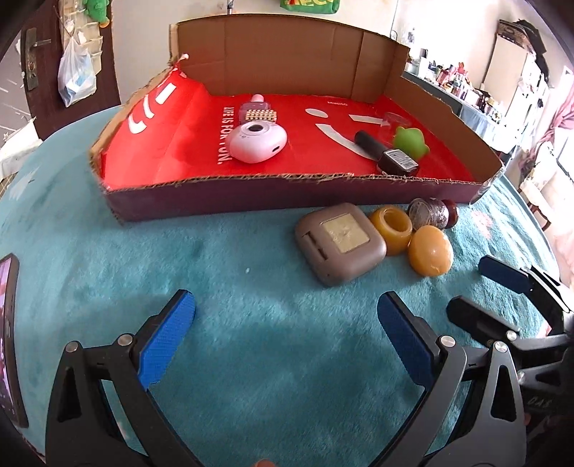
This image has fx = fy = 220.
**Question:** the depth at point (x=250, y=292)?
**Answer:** Around 11.8 cm

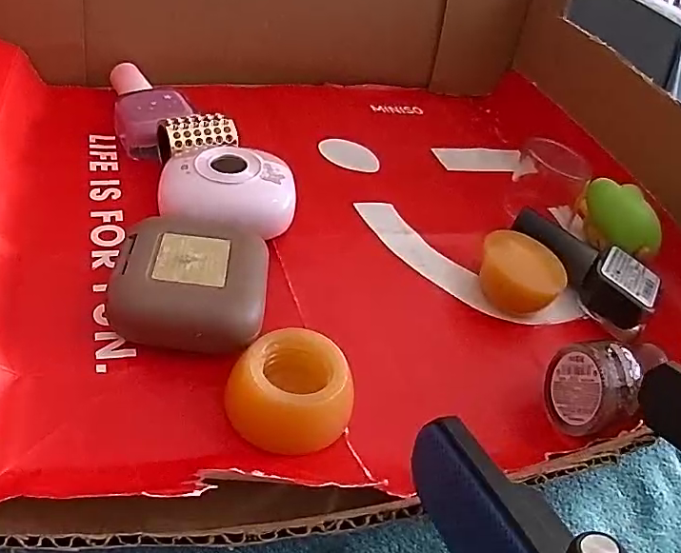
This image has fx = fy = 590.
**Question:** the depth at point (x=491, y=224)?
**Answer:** Around 27.6 cm

